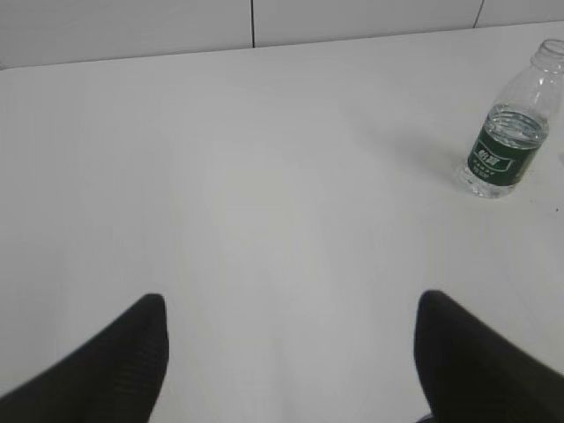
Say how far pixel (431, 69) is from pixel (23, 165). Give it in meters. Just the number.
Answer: 0.582
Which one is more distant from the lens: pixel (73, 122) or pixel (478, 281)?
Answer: pixel (73, 122)
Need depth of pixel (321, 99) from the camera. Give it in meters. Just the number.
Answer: 0.615
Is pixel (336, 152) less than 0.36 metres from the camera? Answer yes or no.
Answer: No
